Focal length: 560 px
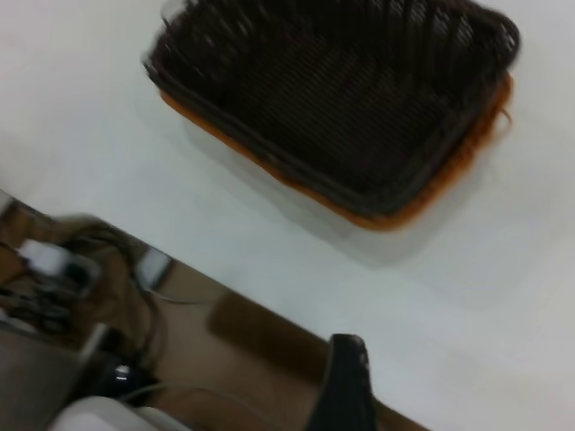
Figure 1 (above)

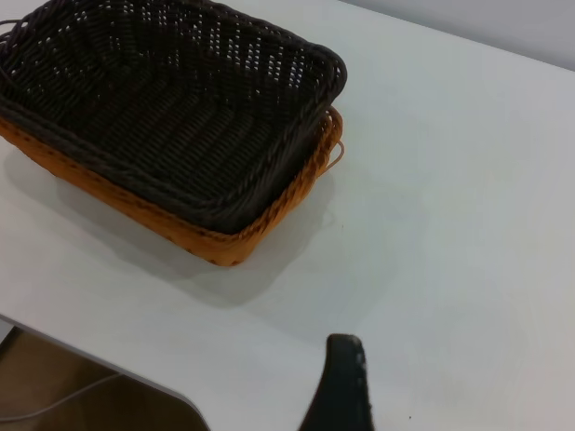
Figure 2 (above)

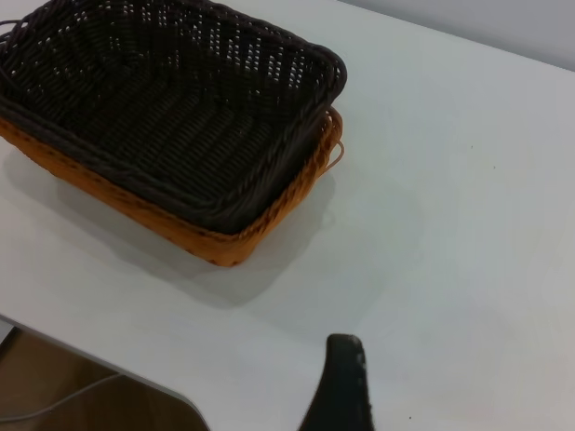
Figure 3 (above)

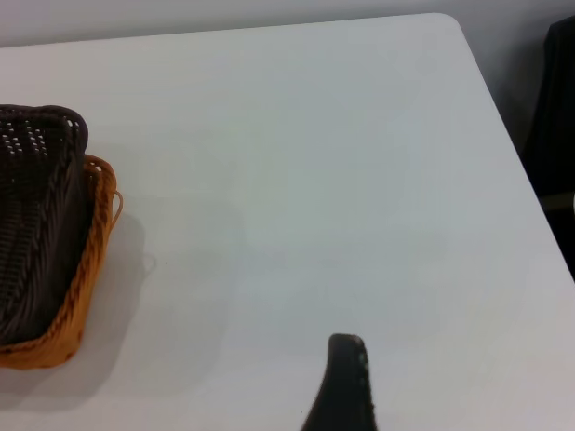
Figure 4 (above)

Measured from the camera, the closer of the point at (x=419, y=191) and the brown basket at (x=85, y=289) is the brown basket at (x=85, y=289).
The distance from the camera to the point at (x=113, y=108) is 676 millimetres.
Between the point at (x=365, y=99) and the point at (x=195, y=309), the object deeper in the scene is the point at (x=365, y=99).
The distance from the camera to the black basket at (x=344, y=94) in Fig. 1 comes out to 620 millimetres.
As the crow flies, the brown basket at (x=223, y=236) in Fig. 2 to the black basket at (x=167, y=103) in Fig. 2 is 260 millimetres.
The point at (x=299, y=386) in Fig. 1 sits 1421 millimetres from the camera.
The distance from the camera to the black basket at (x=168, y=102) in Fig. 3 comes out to 645 millimetres.
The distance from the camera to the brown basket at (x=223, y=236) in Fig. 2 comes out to 444 millimetres.
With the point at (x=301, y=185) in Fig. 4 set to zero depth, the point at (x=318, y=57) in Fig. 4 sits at 113 millimetres.
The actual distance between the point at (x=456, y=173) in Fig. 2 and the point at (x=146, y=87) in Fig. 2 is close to 362 millimetres.
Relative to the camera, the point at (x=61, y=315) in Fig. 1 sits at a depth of 1568 millimetres.
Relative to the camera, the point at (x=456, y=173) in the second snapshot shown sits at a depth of 620 millimetres.
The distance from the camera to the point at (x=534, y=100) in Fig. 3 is 690 millimetres.
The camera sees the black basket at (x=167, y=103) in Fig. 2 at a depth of 643 millimetres.
